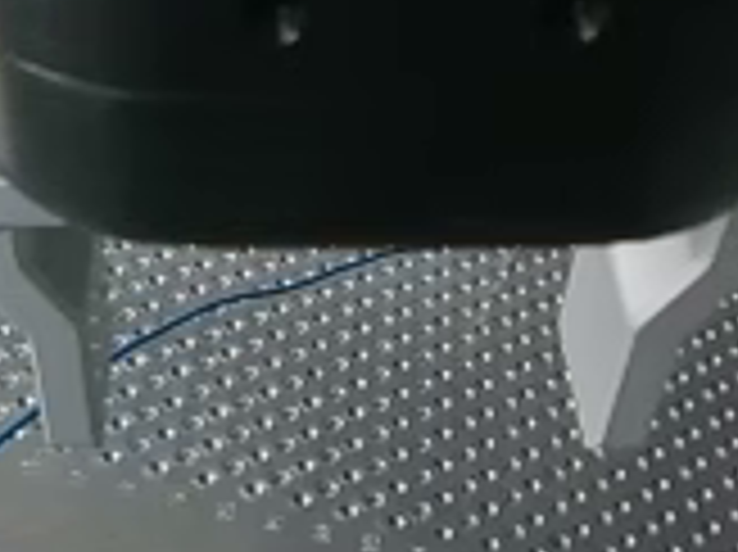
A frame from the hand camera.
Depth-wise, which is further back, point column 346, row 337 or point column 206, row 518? point column 346, row 337
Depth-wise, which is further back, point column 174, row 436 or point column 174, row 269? point column 174, row 269
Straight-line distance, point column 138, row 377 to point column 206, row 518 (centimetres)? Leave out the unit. 8.2
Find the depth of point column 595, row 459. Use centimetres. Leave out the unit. 62.1
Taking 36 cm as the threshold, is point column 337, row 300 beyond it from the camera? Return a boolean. True
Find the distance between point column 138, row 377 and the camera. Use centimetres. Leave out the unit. 58.3
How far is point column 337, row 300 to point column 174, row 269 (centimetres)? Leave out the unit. 8.0
